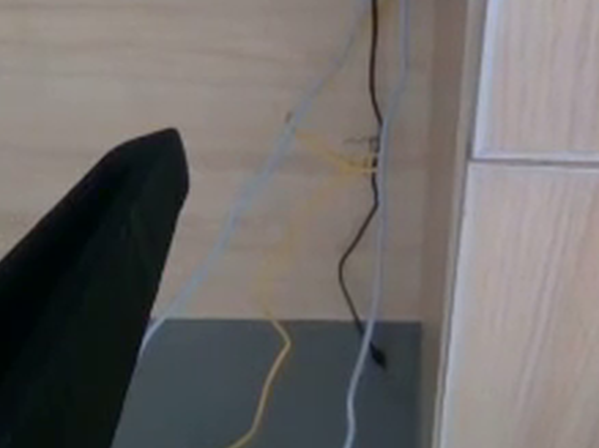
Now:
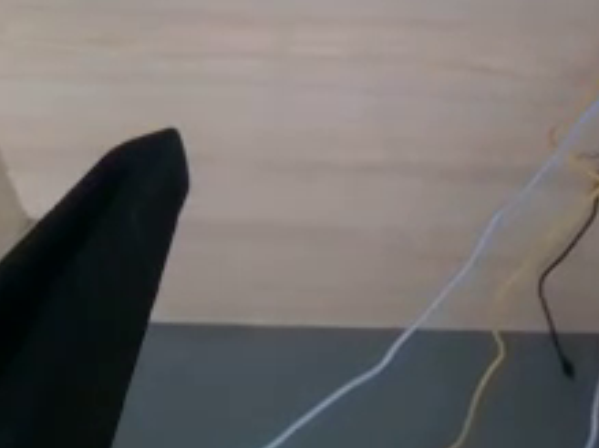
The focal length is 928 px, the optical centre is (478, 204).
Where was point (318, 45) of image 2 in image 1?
[58, 30]
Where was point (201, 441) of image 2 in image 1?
out of view
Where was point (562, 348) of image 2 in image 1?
[377, 338]
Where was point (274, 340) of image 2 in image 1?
hidden
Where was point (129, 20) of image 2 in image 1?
out of view
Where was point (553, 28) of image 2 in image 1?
[291, 10]
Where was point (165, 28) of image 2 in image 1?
out of view
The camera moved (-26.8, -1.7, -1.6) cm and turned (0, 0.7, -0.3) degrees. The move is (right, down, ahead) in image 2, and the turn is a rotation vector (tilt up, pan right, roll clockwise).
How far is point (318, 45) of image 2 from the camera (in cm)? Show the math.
In image 1: (58, 30)
Lens distortion: small
With the camera's turn undone = (58, 30) rotated by (0, -0.7, 0.3) degrees = (45, 27)
Disparity in x = 45 − 318 = -273 px
Pixels from centre = 45 − 478 = -433 px
Depth = (focal length × move right − pixels from centre × move ahead) / disparity = (928 × (-26.8) − (-433) × (-1.6)) / (-273) = (-24870.4 − 692.8) / (-273) = -25563.2 / (-273) = 93.6 cm
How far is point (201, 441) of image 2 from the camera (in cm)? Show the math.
In image 1: out of view, so can't triangulate
Depth by eye ≈ 116.1 cm
